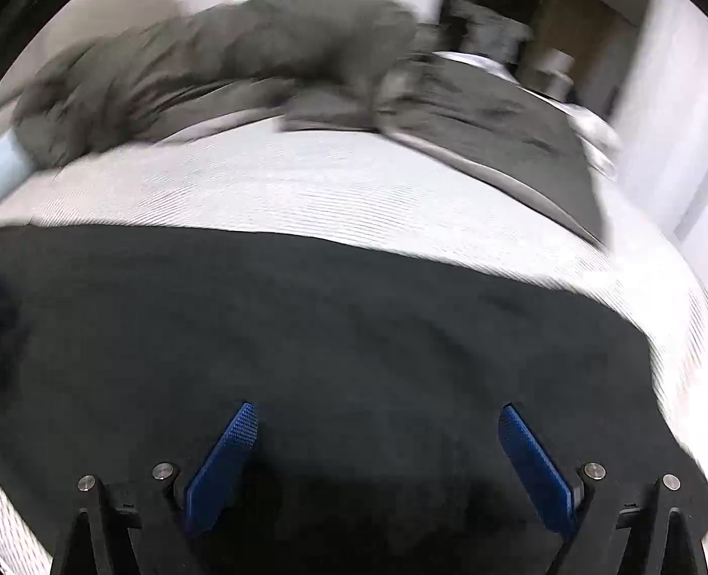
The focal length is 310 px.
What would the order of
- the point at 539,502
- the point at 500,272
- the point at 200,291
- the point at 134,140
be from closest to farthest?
the point at 539,502 < the point at 200,291 < the point at 500,272 < the point at 134,140

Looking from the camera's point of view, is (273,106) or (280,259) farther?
(273,106)

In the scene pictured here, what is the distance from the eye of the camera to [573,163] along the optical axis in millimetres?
517

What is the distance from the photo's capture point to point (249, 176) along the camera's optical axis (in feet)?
1.169

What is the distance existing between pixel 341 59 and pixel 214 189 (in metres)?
0.409

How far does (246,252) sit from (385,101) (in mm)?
463

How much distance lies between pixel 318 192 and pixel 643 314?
42.5cm

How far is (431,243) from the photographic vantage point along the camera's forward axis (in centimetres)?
29.4

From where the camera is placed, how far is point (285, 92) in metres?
0.531

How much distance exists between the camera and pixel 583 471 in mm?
58

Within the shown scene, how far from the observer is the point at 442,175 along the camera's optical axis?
1.366ft

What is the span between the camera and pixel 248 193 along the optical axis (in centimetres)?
32.8

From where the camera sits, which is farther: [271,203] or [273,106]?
[273,106]

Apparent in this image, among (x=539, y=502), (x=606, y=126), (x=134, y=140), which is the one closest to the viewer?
(x=539, y=502)

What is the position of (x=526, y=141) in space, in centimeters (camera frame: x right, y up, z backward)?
(33.4, 30.2, -50.9)

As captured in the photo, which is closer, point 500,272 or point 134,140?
point 500,272

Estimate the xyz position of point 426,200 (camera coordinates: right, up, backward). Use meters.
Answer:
(0.083, 0.103, -0.354)

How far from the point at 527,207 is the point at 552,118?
0.536 meters

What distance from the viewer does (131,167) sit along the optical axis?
14.93 inches

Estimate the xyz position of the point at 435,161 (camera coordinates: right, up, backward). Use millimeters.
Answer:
(123, 200, -453)

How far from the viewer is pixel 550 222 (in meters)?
0.384

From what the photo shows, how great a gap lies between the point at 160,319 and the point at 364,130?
47.8cm

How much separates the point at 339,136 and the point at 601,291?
17.50 inches
